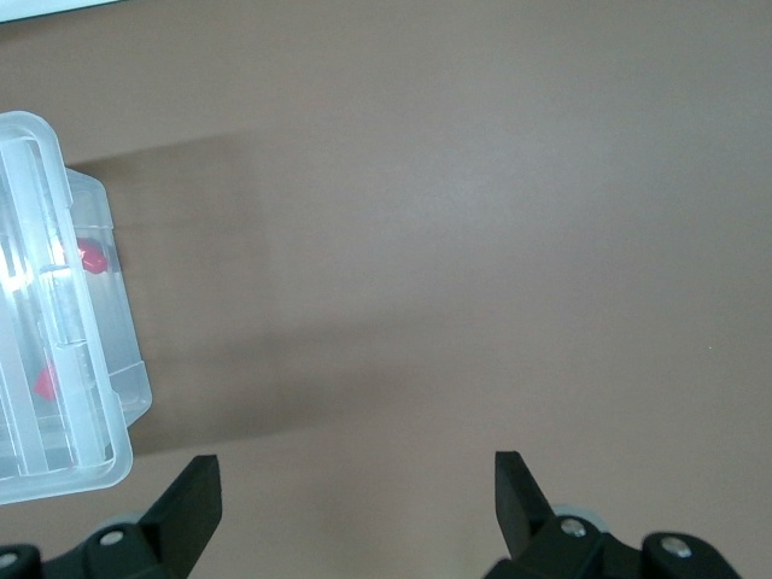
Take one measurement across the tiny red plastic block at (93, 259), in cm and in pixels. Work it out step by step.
Actual span ≈ 4.3 cm
Endpoints: (88, 240), (98, 272)
Apparent span = √((98 − 88)² + (272 − 240)²) = 34 px
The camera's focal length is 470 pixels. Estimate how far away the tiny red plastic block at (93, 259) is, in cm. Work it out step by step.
Distance from the camera = focal length × actual span ÷ apparent span = 470 × 4.3 ÷ 34 = 59.4 cm
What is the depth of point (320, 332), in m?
0.65
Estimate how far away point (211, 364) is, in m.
0.66
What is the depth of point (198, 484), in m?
0.14
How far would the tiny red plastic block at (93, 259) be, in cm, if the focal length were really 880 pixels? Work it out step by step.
Distance from the camera = focal length × actual span ÷ apparent span = 880 × 4.3 ÷ 34 = 111.3 cm
